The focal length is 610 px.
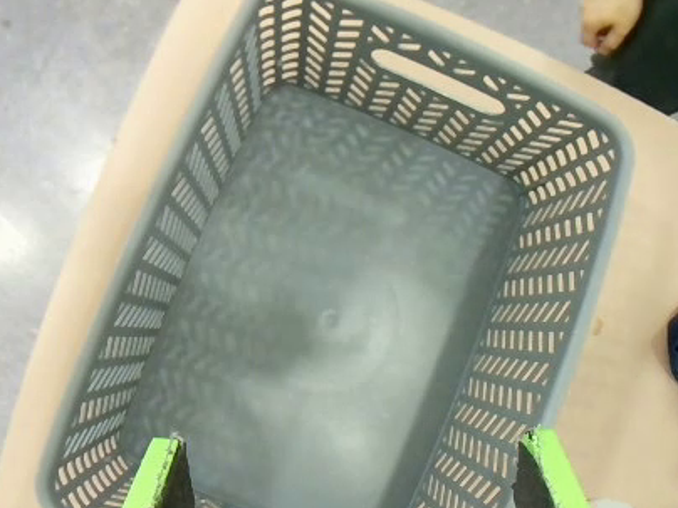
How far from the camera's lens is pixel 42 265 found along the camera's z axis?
1208mm

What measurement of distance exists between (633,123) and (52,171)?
1.17 metres

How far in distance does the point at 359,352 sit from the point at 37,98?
46.30 inches

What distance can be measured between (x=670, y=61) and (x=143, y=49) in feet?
3.56

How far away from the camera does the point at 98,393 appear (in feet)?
0.96

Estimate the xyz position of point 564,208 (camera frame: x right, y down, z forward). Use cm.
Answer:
(14.0, -2.8, 35.9)

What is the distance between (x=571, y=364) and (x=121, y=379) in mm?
249

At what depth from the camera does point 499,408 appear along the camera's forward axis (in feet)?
1.11

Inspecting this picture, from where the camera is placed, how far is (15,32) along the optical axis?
1255mm

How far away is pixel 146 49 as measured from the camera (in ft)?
4.21

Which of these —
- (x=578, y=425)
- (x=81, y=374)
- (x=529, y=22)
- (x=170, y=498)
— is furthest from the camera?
(x=529, y=22)

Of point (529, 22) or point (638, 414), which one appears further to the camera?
point (529, 22)

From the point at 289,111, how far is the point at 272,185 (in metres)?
0.05

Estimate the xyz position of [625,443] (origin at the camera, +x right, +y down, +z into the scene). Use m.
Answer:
(0.220, 0.145, 0.416)

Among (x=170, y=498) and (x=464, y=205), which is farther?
(x=464, y=205)

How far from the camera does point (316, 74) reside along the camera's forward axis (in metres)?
0.38

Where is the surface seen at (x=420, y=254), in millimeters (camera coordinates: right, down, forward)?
(55, 0, 411)

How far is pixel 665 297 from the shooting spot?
432 millimetres

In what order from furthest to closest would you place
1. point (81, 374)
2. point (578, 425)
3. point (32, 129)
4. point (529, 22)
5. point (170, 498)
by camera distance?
point (529, 22), point (32, 129), point (578, 425), point (81, 374), point (170, 498)

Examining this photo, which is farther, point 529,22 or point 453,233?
point 529,22

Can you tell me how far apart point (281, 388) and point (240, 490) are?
75mm

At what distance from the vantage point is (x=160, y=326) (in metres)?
0.38

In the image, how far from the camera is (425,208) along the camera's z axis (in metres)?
0.41
